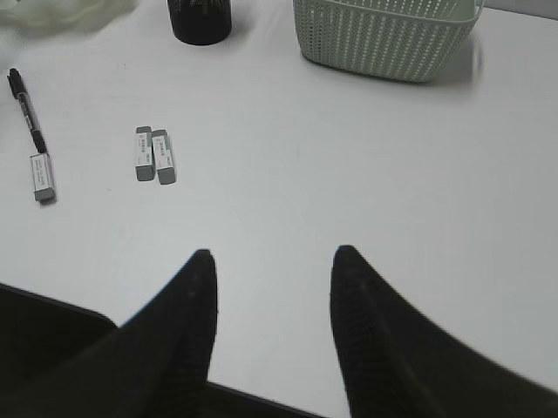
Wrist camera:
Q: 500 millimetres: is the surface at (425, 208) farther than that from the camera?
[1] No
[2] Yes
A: [1] No
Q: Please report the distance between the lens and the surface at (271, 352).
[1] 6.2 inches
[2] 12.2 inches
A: [2] 12.2 inches
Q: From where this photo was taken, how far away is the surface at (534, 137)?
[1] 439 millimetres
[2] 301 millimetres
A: [1] 439 millimetres
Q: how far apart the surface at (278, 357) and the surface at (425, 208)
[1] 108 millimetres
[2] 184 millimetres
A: [2] 184 millimetres
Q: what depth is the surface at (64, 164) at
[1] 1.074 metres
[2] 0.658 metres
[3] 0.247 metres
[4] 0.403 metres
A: [4] 0.403 metres
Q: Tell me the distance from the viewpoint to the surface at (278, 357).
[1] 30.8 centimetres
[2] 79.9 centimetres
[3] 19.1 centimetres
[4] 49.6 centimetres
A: [1] 30.8 centimetres
